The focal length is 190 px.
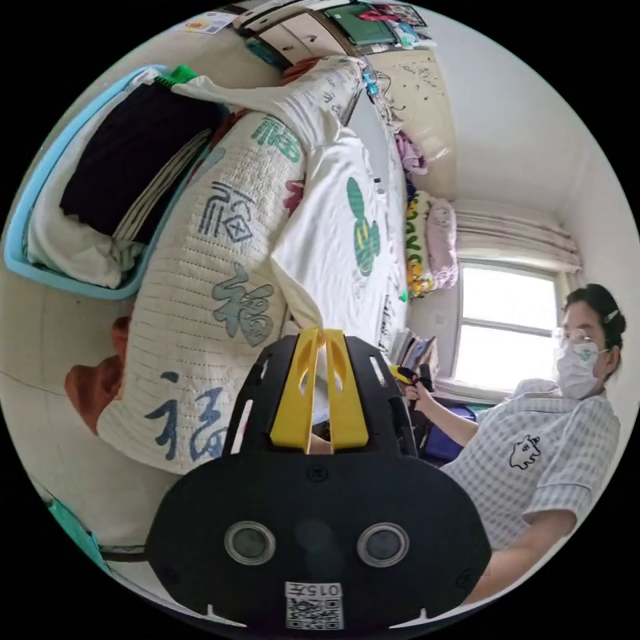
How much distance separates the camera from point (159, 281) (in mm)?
123

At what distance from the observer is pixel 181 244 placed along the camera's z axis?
0.425ft

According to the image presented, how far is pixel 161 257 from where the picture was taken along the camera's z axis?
0.408 ft

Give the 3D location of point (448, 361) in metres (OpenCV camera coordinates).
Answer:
(1.156, 0.328, 1.487)

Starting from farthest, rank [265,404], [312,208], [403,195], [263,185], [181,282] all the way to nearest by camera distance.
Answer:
1. [403,195]
2. [312,208]
3. [263,185]
4. [181,282]
5. [265,404]

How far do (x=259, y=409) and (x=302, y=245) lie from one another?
8.51 inches

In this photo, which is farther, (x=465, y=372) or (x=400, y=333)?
(x=465, y=372)

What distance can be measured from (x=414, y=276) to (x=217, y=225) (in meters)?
1.397

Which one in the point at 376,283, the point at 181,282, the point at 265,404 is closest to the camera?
the point at 265,404

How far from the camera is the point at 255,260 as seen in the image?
18.0cm

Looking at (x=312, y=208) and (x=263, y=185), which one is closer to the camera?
(x=263, y=185)

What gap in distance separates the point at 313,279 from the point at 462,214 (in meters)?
2.318

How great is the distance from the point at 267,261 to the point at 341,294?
6.75 inches

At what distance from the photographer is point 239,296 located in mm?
169

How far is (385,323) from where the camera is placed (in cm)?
68.5

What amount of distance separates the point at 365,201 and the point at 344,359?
1.567ft

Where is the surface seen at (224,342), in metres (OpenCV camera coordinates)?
(-0.092, 0.015, 0.158)

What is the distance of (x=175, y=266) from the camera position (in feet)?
0.419

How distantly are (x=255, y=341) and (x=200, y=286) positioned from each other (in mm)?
79

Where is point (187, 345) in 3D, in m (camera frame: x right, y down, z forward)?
(-0.116, 0.017, 0.134)

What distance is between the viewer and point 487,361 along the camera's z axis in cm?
146.1

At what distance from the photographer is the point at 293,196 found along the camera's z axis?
0.721 ft

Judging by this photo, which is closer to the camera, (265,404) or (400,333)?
(265,404)
